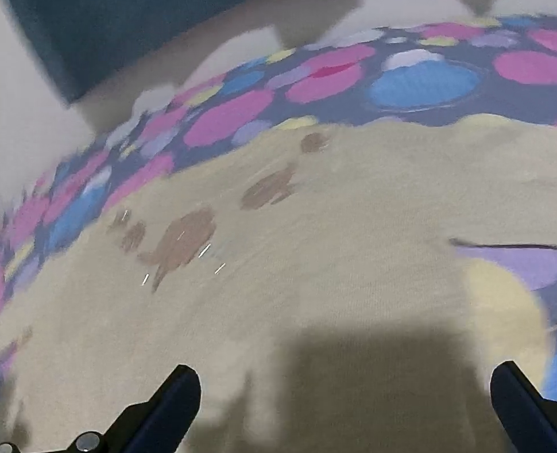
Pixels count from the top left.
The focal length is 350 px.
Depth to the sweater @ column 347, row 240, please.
8.6 inches.
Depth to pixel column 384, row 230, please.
8.3 inches.
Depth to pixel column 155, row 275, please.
11.2 inches.
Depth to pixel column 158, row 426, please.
3.2 inches.
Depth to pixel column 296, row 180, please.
11.8 inches.
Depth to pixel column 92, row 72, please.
26.6 inches.
